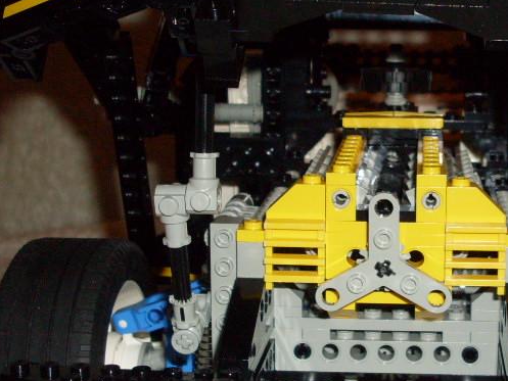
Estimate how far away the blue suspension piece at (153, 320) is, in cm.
36.3
